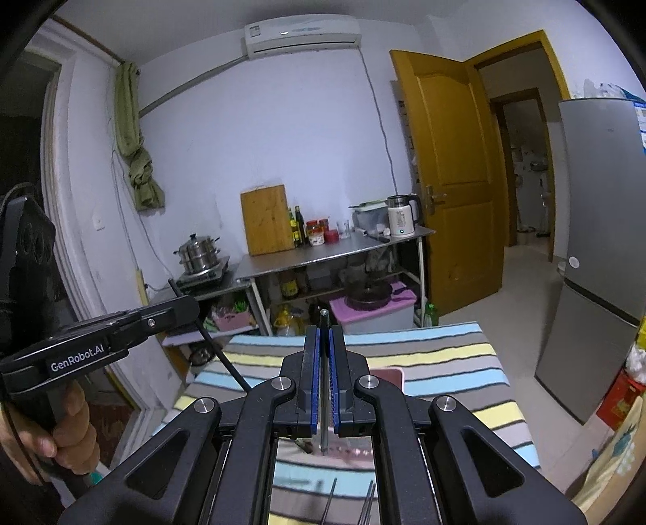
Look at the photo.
Compared to pixel (265, 358), how much farther from the lens is pixel (466, 241), in centimetres? Return JSON.
Answer: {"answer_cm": 95}
Order pixel (521, 234) and pixel (464, 371) by distance to the camera: which is closest? Return JSON.
Answer: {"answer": "pixel (464, 371)"}
In terms of distance to the camera, which is greater: pixel (163, 385) or pixel (384, 409)? Return JSON.
Answer: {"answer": "pixel (163, 385)"}
Distance, pixel (464, 371) to pixel (521, 234), in centimetres? Return JSON.
Answer: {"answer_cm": 332}
Camera distance of pixel (339, 156), in centimetres? Return JSON.
Answer: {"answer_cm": 161}
I'm wondering how far pixel (339, 156) is from pixel (163, 385). Use centimetres. Return JSON.
Answer: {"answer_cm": 194}
